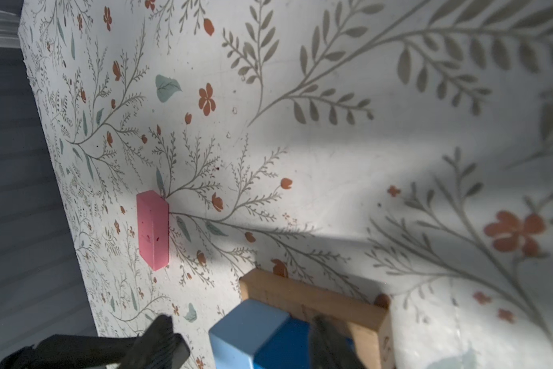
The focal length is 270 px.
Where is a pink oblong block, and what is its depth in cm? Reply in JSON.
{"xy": [152, 205], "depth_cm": 21.9}
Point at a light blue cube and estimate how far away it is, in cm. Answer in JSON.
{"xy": [249, 326], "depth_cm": 12.7}
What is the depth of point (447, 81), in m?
0.081
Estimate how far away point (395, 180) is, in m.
0.097
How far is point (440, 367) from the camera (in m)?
0.100
